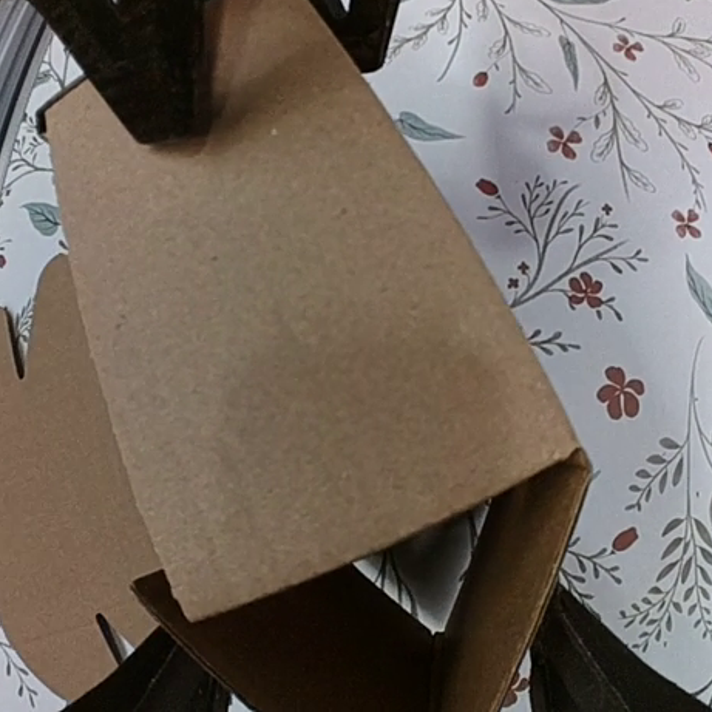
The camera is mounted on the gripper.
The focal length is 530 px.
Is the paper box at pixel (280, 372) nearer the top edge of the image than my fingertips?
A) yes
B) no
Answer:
A
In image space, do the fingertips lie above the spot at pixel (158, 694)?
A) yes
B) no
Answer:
A
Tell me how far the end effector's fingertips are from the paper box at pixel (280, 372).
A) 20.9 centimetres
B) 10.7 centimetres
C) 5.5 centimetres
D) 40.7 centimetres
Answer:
C
